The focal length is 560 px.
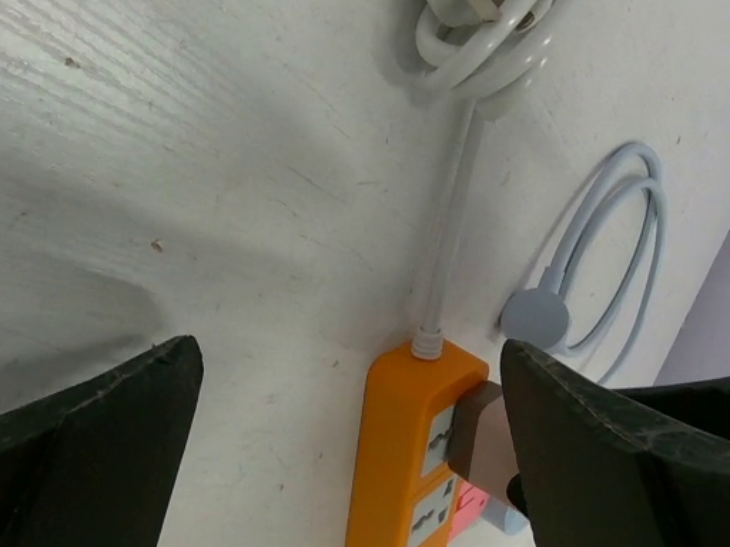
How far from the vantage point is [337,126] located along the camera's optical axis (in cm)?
17.6

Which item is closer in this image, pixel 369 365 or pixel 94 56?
pixel 94 56

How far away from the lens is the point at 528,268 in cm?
31.5

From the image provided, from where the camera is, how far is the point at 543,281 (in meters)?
0.31

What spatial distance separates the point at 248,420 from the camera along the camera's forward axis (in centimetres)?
19.5

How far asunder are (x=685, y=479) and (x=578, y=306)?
361mm

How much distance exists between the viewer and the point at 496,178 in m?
0.26

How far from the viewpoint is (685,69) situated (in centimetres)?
38.3

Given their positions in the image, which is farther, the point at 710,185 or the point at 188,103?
the point at 710,185

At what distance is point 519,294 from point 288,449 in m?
0.16

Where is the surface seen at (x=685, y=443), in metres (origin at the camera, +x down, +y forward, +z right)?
(0.024, 0.077, 0.045)

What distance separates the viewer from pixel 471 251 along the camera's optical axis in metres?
0.26

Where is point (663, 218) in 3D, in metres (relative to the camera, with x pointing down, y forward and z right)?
(-0.043, 0.438, 0.236)

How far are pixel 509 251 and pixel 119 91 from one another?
213 mm

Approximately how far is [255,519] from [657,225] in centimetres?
38.5

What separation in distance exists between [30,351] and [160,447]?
41 mm

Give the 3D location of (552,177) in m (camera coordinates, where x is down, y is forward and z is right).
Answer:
(-0.051, 0.296, 0.099)

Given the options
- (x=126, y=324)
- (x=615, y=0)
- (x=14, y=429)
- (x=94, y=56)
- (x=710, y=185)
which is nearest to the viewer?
(x=14, y=429)

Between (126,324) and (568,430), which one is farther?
(126,324)

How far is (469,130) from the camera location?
0.723 feet

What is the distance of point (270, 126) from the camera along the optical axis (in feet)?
0.52

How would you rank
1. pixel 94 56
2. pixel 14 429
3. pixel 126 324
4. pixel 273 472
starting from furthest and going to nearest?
pixel 273 472 > pixel 126 324 > pixel 94 56 > pixel 14 429

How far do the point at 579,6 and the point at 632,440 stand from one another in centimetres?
23.4
